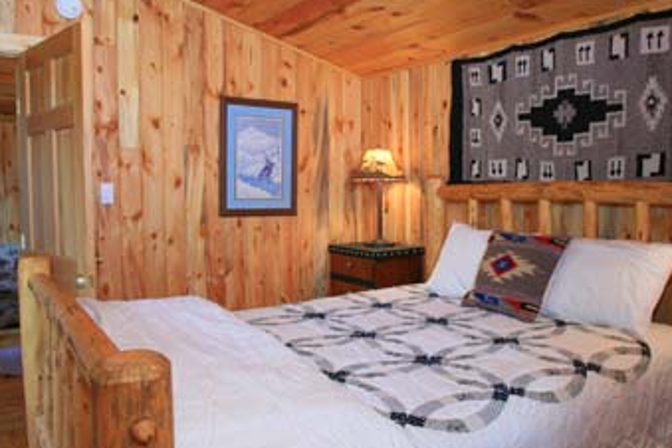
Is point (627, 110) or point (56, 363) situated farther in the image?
point (627, 110)

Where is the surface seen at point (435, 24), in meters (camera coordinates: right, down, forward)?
(0.54, -1.09, 3.06)

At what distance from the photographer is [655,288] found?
2210 millimetres

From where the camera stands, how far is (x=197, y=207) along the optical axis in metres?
3.52

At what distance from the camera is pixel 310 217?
4.00 m

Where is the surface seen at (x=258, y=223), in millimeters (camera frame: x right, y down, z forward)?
(-534, -7, 3775)

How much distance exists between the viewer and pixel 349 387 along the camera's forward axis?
1595 mm

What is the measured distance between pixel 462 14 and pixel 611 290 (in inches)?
61.9

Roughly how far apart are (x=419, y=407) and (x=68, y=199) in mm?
1804

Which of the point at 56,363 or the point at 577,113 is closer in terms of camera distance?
the point at 56,363

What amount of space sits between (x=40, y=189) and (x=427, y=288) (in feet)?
6.76

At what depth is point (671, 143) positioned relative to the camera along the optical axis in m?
2.44

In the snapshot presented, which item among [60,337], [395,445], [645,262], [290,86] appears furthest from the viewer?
[290,86]

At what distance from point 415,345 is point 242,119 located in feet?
7.21

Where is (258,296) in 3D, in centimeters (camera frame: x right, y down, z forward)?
(-54, 50, 381)

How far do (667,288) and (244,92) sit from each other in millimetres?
2649

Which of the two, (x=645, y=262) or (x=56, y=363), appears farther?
(x=645, y=262)

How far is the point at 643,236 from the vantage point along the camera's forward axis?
2.48 meters

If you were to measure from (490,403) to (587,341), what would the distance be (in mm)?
712

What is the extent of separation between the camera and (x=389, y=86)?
3893 mm

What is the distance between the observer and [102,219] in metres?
3.19

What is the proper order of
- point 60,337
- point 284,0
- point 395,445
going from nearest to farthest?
point 395,445, point 60,337, point 284,0

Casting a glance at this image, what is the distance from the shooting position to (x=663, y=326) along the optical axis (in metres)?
2.30
